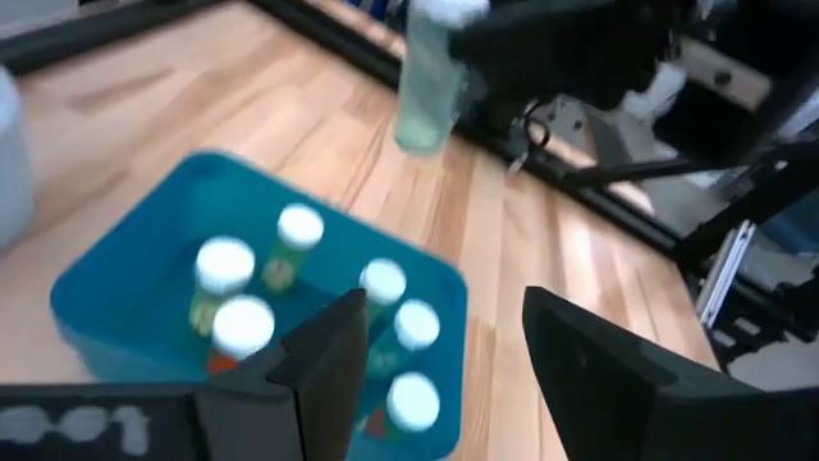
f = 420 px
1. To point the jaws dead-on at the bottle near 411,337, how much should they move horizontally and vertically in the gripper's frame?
Correction is 0.4 in to the left and 3.1 in down.
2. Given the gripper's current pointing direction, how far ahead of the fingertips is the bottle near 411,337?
4.1 in along the approach axis.
